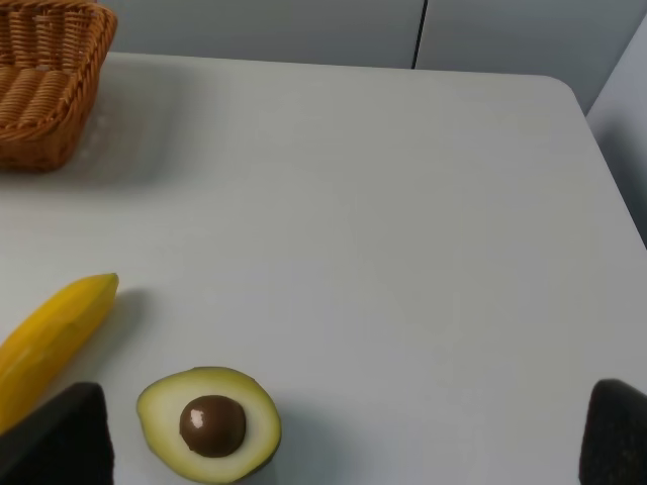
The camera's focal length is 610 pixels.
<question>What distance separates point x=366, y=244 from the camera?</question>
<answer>about 49.6 cm</answer>
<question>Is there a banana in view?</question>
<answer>yes</answer>
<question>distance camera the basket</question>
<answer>about 50.3 cm</answer>
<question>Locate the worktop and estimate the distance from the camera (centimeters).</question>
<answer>x=404, y=254, 49.3 cm</answer>
